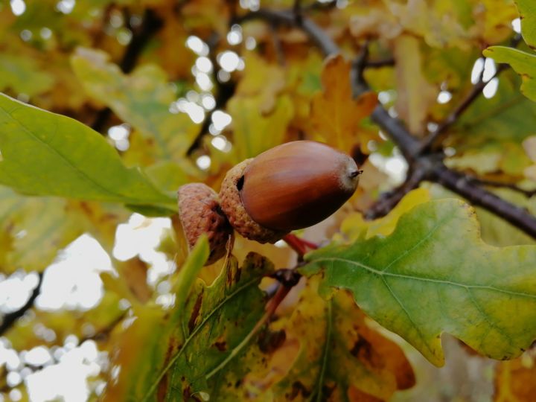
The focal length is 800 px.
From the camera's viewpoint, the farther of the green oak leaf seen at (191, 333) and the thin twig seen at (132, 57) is the thin twig.
